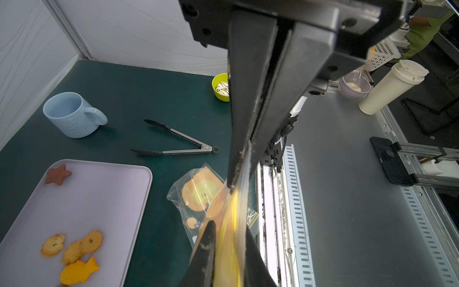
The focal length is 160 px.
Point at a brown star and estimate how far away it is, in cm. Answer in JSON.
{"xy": [57, 174], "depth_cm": 41.0}
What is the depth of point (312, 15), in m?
0.07
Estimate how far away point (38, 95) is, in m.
0.53
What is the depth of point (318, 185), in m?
0.48
